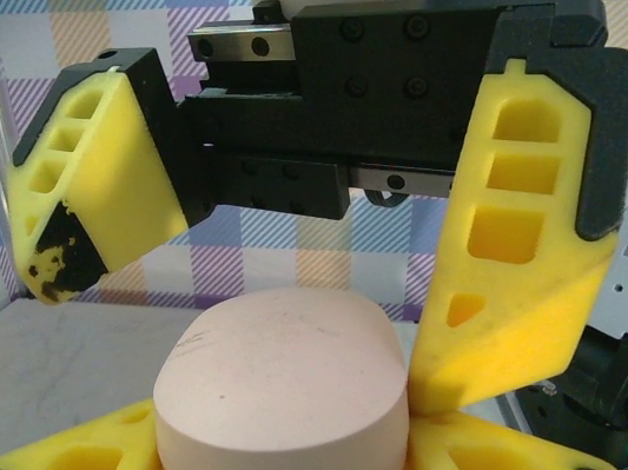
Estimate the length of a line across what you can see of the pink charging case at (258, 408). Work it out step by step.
Physical size ≈ 3.5 cm
Endpoints: (156, 408), (407, 408)
Size in the image = 407 − 156 = 251 px
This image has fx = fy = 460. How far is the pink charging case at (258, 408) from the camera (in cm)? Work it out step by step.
Distance = focal length × physical size ÷ size in the image = 460 × 3.5 ÷ 251 = 6.4 cm
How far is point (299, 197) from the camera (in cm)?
16.0
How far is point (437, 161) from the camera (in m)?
0.134
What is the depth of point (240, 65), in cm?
14.9
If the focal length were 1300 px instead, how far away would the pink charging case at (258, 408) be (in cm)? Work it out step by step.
Distance = focal length × physical size ÷ size in the image = 1300 × 3.5 ÷ 251 = 18.1 cm
